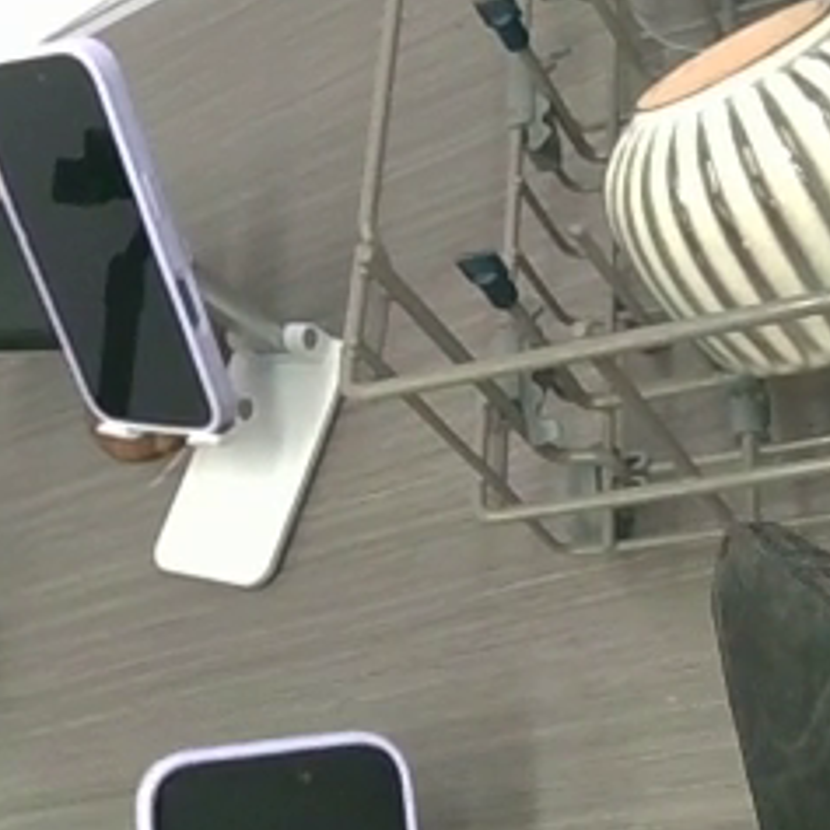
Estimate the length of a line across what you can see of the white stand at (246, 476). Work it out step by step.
Physical span ≈ 10.7 cm
Endpoints: (229, 581), (272, 322)
Apparent span = √((272 − 229)² + (581 − 322)²) = 263 px
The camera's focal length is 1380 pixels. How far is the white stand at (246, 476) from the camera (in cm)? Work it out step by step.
Depth = focal length × physical span ÷ apparent span = 1380 × 10.7 ÷ 263 = 56.1 cm
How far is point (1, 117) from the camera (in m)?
0.487
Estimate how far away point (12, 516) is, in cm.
65.2
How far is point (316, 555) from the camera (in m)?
0.531
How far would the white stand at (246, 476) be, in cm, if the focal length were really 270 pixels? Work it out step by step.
Depth = focal length × physical span ÷ apparent span = 270 × 10.7 ÷ 263 = 11.0 cm
